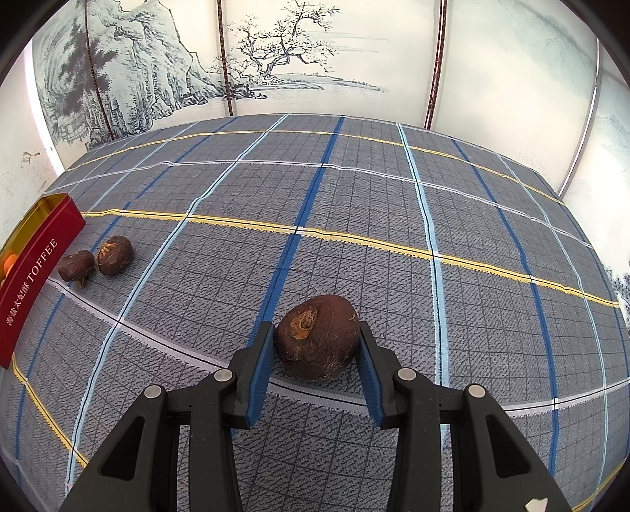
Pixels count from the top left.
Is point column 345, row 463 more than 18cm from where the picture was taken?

no

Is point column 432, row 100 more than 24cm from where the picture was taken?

yes

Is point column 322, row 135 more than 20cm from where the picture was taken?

yes

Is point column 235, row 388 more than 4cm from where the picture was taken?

yes

